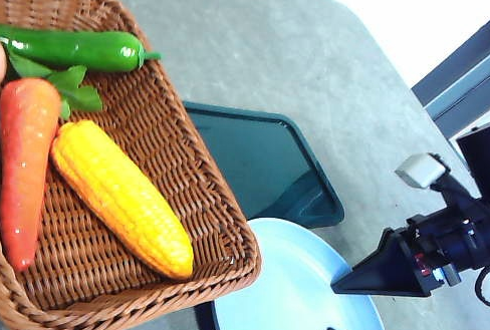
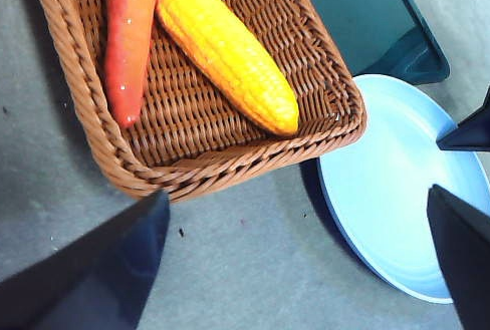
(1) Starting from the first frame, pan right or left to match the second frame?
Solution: left
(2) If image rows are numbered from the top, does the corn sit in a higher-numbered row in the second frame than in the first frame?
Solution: no
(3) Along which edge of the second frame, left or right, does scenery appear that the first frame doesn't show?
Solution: left
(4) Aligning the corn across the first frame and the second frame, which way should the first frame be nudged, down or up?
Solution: up
